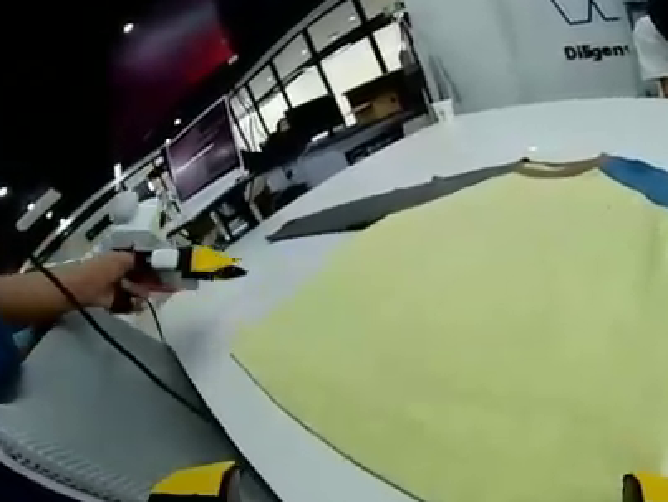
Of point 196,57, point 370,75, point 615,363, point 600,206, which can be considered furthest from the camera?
point 370,75

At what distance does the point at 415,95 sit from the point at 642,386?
9.586ft

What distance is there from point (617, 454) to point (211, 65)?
1.03 m

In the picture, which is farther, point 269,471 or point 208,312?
point 208,312

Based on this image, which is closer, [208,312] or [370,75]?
[208,312]

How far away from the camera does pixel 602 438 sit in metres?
0.10

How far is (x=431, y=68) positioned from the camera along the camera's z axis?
96.25 inches

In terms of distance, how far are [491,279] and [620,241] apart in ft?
0.37

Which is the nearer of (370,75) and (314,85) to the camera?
(370,75)

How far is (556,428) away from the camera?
0.12 m

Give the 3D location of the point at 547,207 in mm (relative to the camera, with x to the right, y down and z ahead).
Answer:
(209, -51, 304)

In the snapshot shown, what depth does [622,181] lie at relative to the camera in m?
0.28

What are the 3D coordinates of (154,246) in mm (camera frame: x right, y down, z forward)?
(-231, -16, 409)

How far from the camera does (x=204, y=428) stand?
259 mm

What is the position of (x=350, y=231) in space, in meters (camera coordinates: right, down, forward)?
(0.023, -0.028, 0.500)

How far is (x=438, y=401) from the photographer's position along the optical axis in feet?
0.57

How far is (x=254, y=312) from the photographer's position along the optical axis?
16.05 inches

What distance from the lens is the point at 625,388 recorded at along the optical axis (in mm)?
114

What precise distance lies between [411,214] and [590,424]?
13.65 inches

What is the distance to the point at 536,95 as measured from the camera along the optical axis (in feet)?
7.32

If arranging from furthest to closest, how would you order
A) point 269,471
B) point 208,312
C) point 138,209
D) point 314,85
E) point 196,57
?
point 314,85 → point 196,57 → point 208,312 → point 138,209 → point 269,471

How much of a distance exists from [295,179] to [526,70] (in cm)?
204.9

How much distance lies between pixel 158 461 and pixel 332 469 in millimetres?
109
